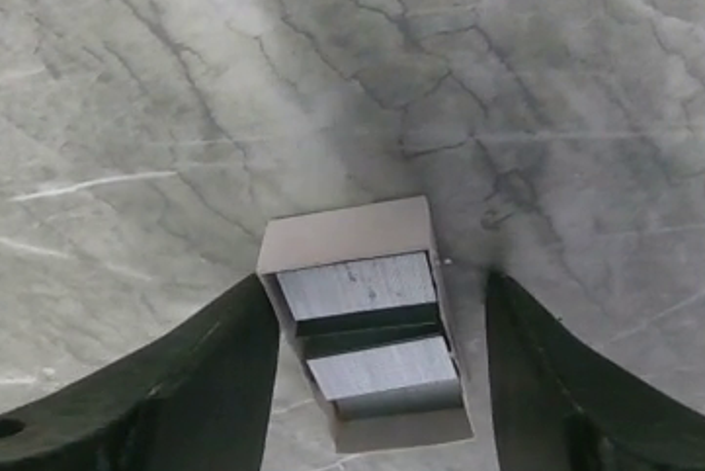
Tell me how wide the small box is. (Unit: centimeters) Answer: 2.9
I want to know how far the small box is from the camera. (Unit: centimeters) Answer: 13.1
